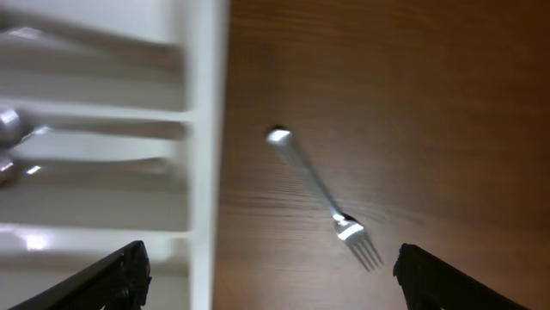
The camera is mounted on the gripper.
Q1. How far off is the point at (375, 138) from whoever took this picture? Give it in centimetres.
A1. Roughly 26.6 centimetres.

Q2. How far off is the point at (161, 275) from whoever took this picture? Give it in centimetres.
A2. Roughly 29.7 centimetres.

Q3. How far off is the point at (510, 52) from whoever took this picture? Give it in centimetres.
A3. Roughly 24.6 centimetres.

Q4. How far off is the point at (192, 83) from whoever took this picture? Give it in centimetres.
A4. Roughly 18.8 centimetres.

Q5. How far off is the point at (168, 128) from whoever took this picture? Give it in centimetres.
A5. Roughly 24.6 centimetres.

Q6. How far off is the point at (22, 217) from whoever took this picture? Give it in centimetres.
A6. Roughly 22.8 centimetres.

